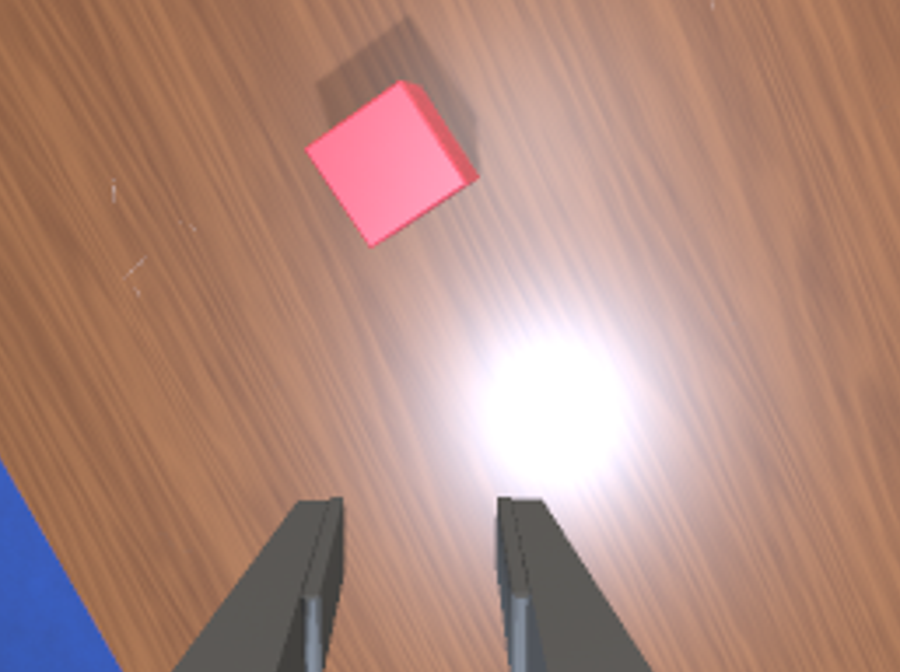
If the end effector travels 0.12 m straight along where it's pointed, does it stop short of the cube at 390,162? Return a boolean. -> true
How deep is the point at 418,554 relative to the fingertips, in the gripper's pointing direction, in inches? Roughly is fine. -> approx. 10 in
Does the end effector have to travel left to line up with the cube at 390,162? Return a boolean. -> true
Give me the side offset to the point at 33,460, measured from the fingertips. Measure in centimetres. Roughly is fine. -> left by 20 cm
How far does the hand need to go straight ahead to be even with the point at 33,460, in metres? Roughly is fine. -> approx. 0.27 m
